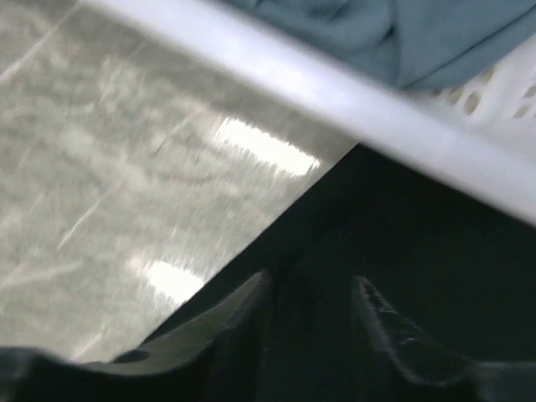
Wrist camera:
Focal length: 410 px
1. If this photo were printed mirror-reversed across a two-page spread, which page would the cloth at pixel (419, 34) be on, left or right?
left
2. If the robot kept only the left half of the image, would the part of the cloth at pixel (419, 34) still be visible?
no
